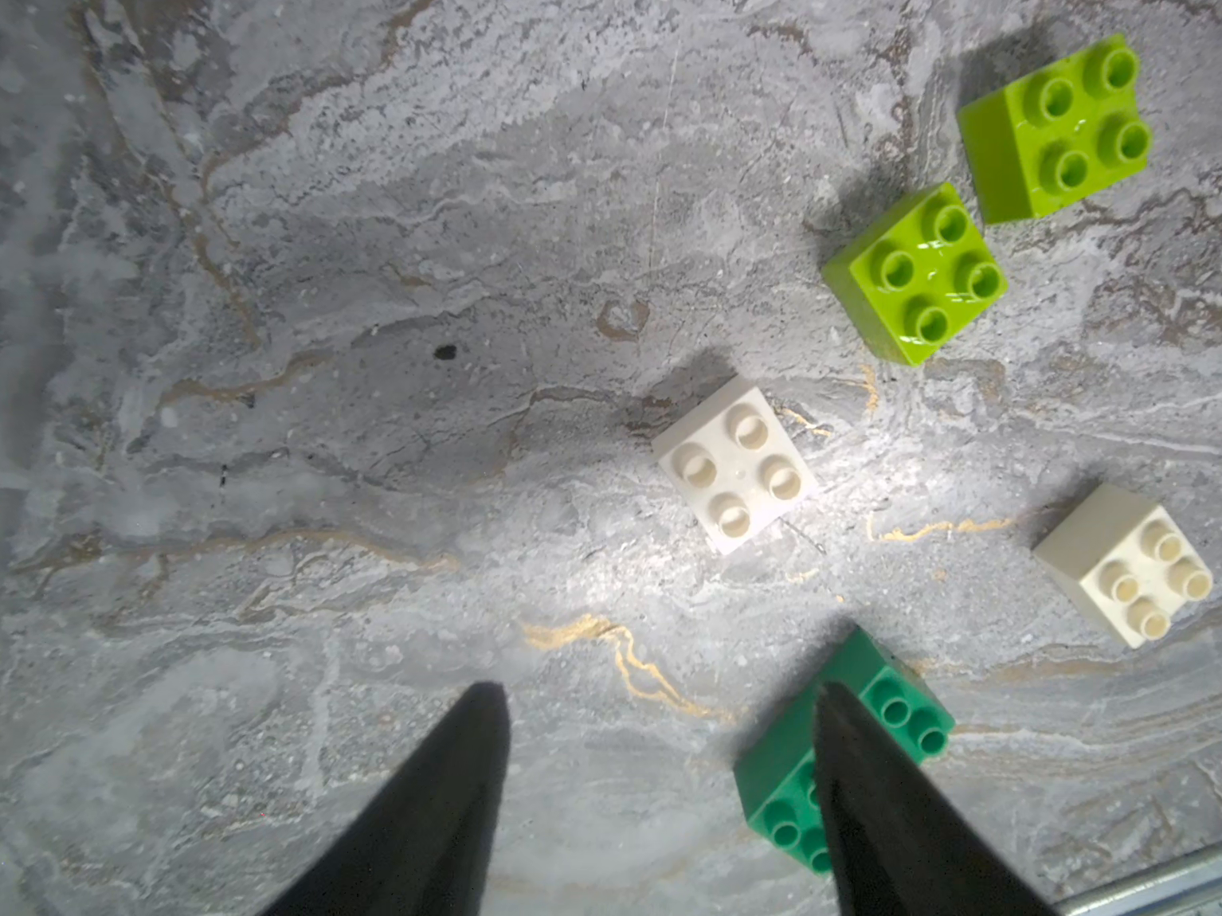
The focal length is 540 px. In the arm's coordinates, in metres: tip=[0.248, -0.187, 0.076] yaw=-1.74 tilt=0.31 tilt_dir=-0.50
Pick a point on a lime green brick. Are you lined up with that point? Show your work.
Lime green brick: pixel (914, 280)
Going straight down, the gripper lands at: (640, 552)
Gap right in the picture ≈ 0.067 m
Gap up in the picture ≈ 0.073 m
Picture right, in the arm's axes = (cos(yaw), sin(yaw)) = (cos(-1.74), sin(-1.74)) = (-0.168, -0.986)
Picture up, in the arm's axes = (-sin(yaw), cos(yaw)) = (0.986, -0.168)
Move = gap right × picture right + gap up × picture up = 0.067 × (-0.168, -0.986) + 0.073 × (0.986, -0.168) = (0.061, -0.078) m
New position = tip + move = (0.248, -0.187) + (0.061, -0.078) = (0.309, -0.265) m
Length of the move = √(0.061² + (-0.078)²) = 0.099 m
Lined up (within 0.02 m)? 0.099 ≥ 0.02, so no
